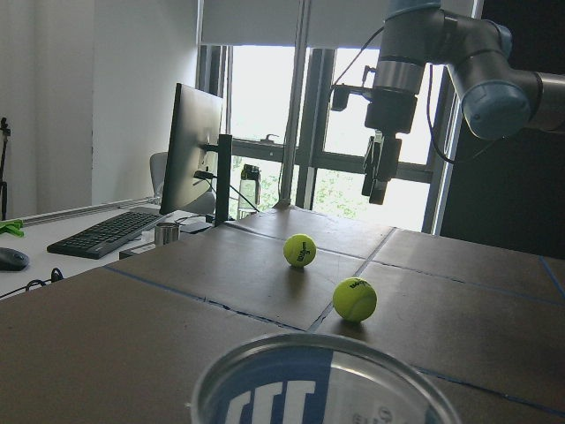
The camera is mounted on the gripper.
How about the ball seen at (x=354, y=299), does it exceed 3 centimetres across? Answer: Yes.
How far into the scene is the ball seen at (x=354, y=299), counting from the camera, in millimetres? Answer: Approx. 607 millimetres.
